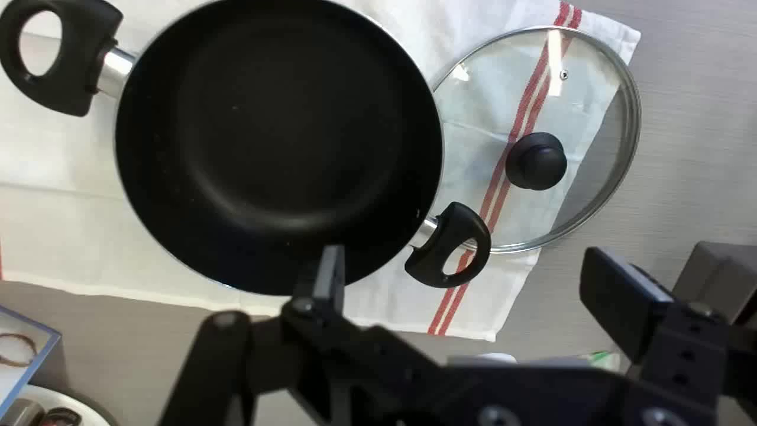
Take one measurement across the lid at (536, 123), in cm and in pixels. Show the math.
Actual size: about 24.8 cm
Opposite edges: (535, 247), (538, 27)
Apparent size = sqrt((538 - 535)^2 + (247 - 27)^2) = 220 px
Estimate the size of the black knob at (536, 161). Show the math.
Actual size: about 5.7 cm
Opposite edges: (536, 132), (536, 189)
Apparent size = 189 - 132 = 57 px
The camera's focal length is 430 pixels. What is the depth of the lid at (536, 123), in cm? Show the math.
Depth = focal length * actual size / apparent size = 430 * 24.8 / 220 = 48.5 cm
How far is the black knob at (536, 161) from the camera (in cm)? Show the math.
Depth = focal length * actual size / apparent size = 430 * 5.7 / 57 = 43.0 cm
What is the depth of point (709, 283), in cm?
54.8
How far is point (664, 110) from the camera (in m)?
0.467
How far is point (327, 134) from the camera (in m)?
0.435
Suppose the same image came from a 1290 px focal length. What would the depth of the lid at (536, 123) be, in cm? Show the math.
Depth = focal length * actual size / apparent size = 1290 * 24.8 / 220 = 145.4 cm
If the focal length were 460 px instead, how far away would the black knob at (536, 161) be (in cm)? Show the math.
Depth = focal length * actual size / apparent size = 460 * 5.7 / 57 = 46.0 cm
